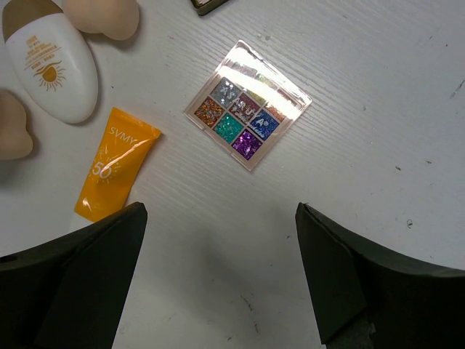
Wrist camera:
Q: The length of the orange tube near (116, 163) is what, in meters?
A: 0.088 m
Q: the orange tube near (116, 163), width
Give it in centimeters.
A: 3.4 cm
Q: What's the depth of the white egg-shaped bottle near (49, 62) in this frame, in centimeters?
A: 21.3 cm
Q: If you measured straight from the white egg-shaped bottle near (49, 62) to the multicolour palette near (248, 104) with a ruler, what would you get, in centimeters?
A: 15.4 cm
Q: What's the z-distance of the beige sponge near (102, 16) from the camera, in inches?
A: 7.8 in
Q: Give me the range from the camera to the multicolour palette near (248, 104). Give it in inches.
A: 8.6 in
